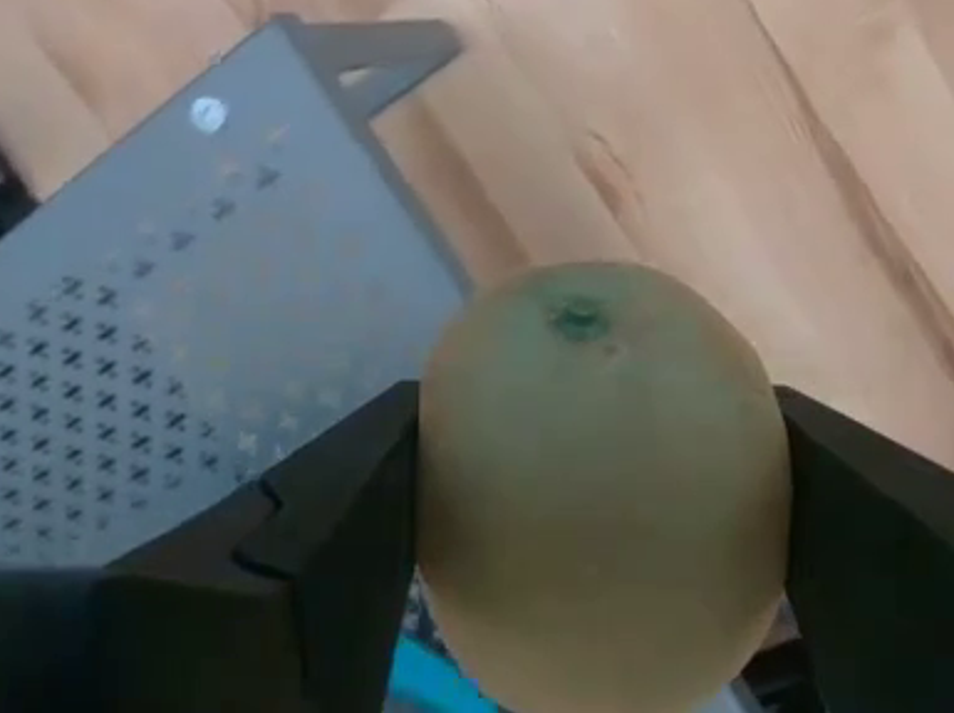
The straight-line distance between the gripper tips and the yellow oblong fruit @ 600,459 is 2.7 centimetres.
